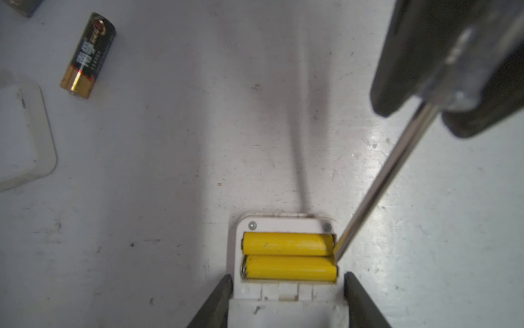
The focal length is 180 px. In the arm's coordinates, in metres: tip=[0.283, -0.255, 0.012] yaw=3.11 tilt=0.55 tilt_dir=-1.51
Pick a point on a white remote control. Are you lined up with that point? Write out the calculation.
White remote control: at (286, 309)
Where the gripper would land: (278, 283)
Gap right in the picture ≈ 0.004 m
Gap up in the picture ≈ -0.004 m
Picture right, in the arm's axes = (cos(yaw), sin(yaw)) = (cos(3.11), sin(3.11)) = (-1.000, 0.032)
Picture up, in the arm's axes = (-sin(yaw), cos(yaw)) = (-0.032, -1.000)
Move = gap right × picture right + gap up × picture up = 0.004 × (-1.000, 0.032) + (-0.004) × (-0.032, -1.000) = (-0.004, 0.004) m
Target = tip + move = (0.283, -0.255) + (-0.004, 0.004) = (0.279, -0.251) m
Distance to move = √((-0.004)² + 0.004²) = 0.006 m
Lined up (within 0.02 m)? 0.006 < 0.02, so yes
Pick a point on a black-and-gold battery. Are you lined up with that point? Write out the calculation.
Black-and-gold battery: at (88, 55)
Where the gripper would land: (278, 283)
Gap right in the picture ≈ -0.105 m
Gap up in the picture ≈ 0.114 m
Picture right, in the arm's axes = (cos(yaw), sin(yaw)) = (cos(3.11), sin(3.11)) = (-1.000, 0.032)
Picture up, in the arm's axes = (-sin(yaw), cos(yaw)) = (-0.032, -1.000)
Move = gap right × picture right + gap up × picture up = -0.105 × (-1.000, 0.032) + 0.114 × (-0.032, -1.000) = (0.101, -0.117) m
Target = tip + move = (0.283, -0.255) + (0.101, -0.117) = (0.384, -0.372) m
Distance to move = √(0.101² + (-0.117)²) = 0.155 m
Lined up (within 0.02 m)? 0.155 ≥ 0.02, so no
